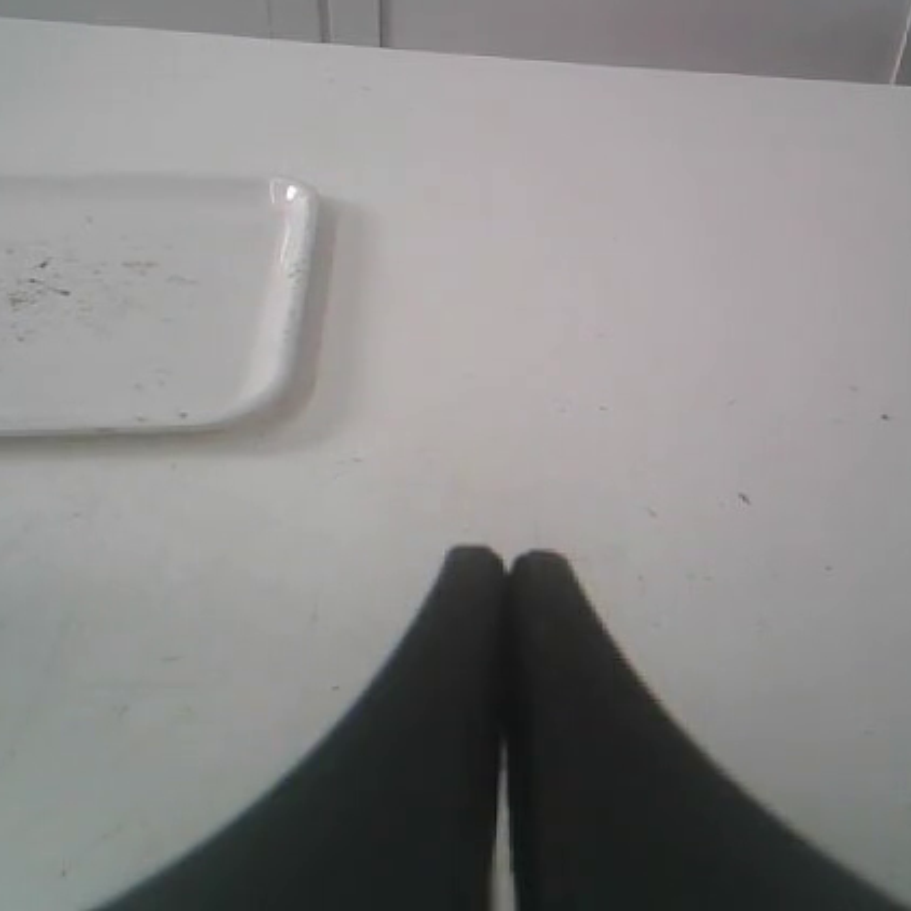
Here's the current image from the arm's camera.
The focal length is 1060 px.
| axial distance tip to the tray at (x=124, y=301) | 331 millimetres |
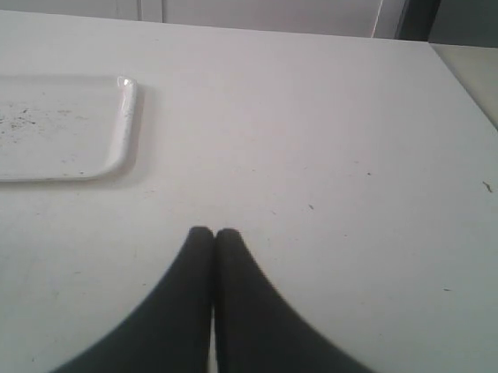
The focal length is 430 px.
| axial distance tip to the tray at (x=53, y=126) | 330 millimetres |
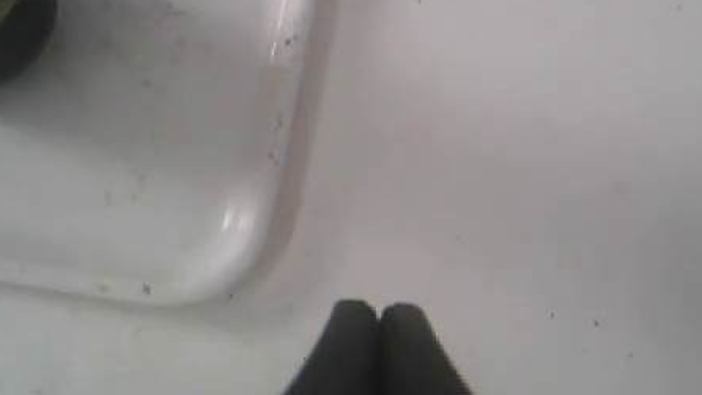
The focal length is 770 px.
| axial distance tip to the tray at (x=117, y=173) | 155 millimetres |
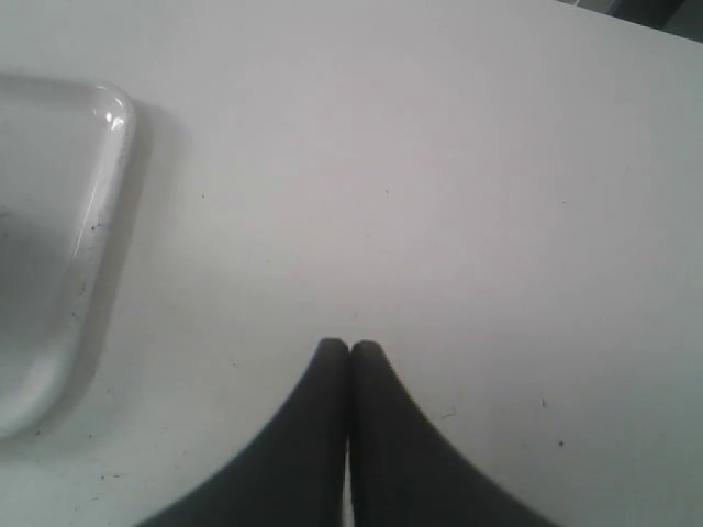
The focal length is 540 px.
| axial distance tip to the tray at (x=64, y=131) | 199 millimetres |
